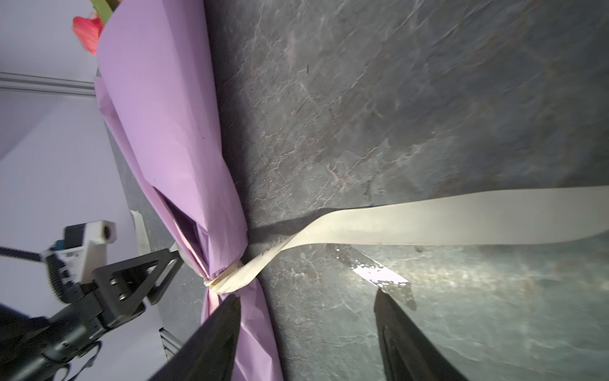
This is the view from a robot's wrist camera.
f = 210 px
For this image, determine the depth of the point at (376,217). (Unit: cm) 15.2 centimeters
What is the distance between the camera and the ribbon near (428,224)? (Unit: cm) 13.2 centimeters
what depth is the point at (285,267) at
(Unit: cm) 22.5 centimeters
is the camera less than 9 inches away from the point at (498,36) Yes
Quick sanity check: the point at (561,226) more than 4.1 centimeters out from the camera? Yes
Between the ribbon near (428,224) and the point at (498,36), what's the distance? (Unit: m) 0.095 meters
